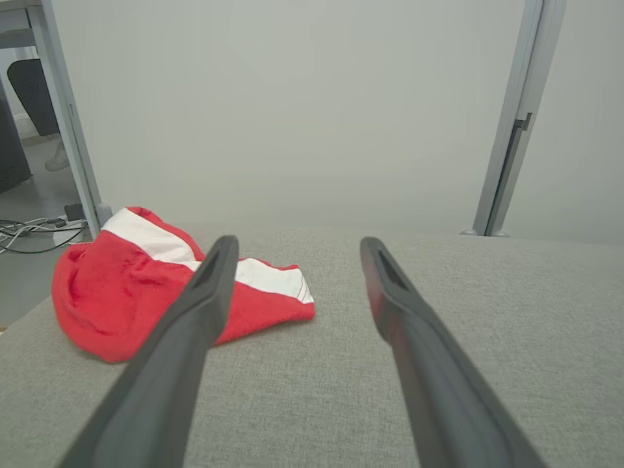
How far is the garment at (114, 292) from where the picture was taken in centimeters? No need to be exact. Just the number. 29
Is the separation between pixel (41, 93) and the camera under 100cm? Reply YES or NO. NO
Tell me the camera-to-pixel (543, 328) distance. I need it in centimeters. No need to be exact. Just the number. 27
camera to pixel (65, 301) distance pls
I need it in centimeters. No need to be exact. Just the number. 27
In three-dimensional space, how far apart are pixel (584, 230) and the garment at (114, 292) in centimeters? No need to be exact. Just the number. 88
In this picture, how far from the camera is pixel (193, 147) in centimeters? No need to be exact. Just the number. 75
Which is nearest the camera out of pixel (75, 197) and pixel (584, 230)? pixel (584, 230)
